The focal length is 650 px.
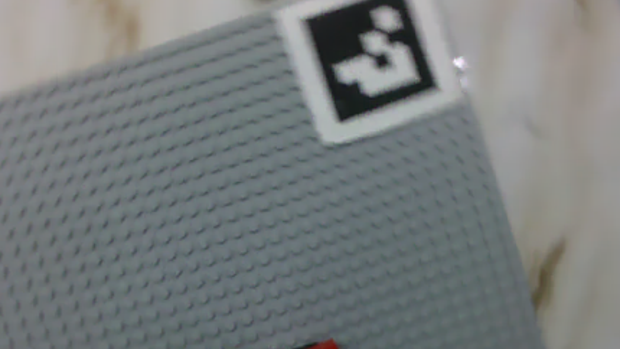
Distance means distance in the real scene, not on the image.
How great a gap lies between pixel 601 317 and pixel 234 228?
18.2cm

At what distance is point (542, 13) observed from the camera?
31.3 cm

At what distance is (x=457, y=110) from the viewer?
1.009 feet

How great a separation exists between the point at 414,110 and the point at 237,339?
0.436 ft

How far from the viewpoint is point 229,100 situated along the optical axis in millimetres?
293

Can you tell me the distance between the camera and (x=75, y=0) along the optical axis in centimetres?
28.6

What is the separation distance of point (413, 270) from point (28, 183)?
17.9cm

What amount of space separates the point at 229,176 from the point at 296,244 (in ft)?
0.142

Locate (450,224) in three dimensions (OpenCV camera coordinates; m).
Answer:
(0.066, 0.023, 0.308)

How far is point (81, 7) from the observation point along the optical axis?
286 mm

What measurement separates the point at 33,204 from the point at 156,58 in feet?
0.275

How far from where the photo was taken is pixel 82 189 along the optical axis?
28.5 cm

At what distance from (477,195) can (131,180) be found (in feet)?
0.525

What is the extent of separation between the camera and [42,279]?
0.283 m

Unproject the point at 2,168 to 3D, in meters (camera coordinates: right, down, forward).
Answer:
(-0.135, -0.003, 0.282)

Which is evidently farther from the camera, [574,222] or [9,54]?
[574,222]

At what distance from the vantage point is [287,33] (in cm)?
29.6

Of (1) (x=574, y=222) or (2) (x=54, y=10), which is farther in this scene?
(1) (x=574, y=222)

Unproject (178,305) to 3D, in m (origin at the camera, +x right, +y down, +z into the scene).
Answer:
(-0.060, 0.059, 0.292)

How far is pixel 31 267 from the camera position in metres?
0.284
